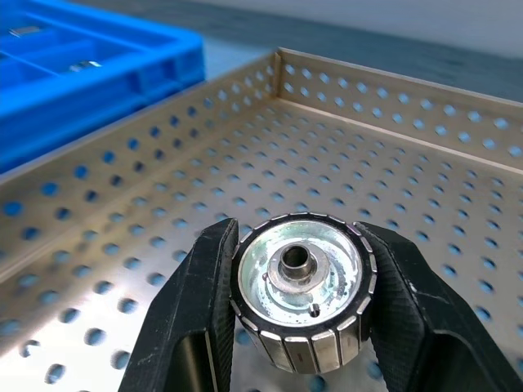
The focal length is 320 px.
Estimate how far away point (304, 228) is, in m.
0.091
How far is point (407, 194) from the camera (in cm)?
18.5
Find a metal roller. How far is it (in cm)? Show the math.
Position in the image: (304, 267)
Opposite edges: (295, 371), (309, 212)
Span in the image = √((309 - 295)² + (371 - 212)²) = 160 px
Real span ≈ 4.2 cm
Distance from the camera = focal length × real span / span in the image = 320 × 4.2 / 160 = 8.4 cm
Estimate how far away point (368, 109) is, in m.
0.238
